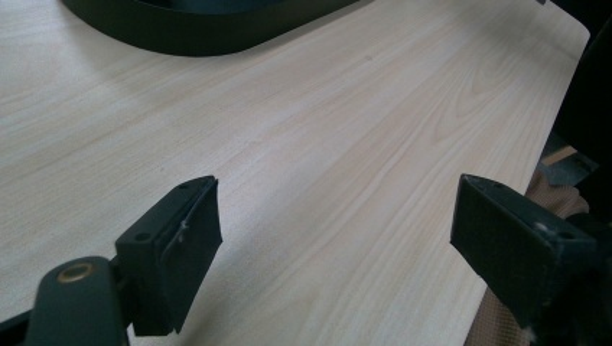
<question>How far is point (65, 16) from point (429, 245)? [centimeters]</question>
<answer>24.0 centimetres</answer>
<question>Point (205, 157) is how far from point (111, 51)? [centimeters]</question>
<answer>8.4 centimetres</answer>
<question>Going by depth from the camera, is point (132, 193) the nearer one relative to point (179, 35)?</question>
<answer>yes</answer>
